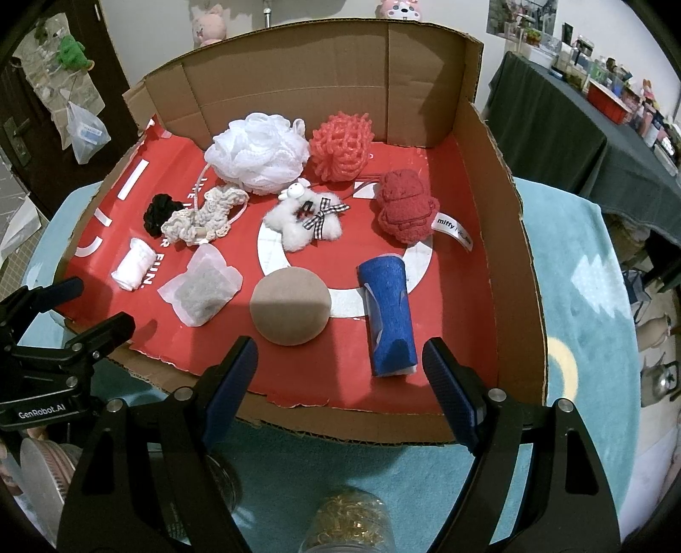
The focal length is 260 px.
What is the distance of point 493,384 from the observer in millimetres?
109

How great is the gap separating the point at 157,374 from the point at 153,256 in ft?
0.392

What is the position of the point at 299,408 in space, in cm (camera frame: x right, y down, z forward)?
(-2.0, 7.2, 12.4)

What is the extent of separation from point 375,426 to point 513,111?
1.003 metres

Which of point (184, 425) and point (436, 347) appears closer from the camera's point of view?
point (184, 425)

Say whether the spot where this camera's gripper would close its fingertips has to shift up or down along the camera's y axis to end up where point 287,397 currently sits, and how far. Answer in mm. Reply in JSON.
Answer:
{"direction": "down", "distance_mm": 35}

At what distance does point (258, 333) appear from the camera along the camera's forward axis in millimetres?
160

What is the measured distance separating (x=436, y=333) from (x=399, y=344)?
0.031 meters

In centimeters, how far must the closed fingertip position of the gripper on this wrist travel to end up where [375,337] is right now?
2.7

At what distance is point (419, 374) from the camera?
0.141 meters

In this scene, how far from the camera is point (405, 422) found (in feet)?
0.373

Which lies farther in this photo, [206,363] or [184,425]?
[206,363]

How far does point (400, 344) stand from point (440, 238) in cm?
9.1

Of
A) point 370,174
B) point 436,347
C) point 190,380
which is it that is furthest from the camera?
point 370,174

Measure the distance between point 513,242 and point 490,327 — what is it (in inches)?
1.92

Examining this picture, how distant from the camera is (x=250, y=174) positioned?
0.596ft

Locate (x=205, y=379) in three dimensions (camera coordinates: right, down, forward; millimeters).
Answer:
(-44, 36, 74)

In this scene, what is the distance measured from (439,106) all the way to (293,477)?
31.1 centimetres

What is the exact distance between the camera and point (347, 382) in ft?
0.467

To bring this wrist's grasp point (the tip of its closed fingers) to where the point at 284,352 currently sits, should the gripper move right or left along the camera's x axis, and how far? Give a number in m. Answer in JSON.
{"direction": "left", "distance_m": 0.034}

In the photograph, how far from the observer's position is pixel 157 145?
0.781ft

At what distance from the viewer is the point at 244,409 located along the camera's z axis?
0.366 ft

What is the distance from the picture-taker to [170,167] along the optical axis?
241 mm

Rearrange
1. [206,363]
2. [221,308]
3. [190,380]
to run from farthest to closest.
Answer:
[221,308], [206,363], [190,380]

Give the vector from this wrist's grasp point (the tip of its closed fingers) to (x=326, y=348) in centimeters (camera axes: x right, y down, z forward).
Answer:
(-0.8, 1.0, 2.5)

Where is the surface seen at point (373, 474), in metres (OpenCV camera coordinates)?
(0.020, 0.117, 0.117)

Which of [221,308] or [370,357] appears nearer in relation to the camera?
[370,357]
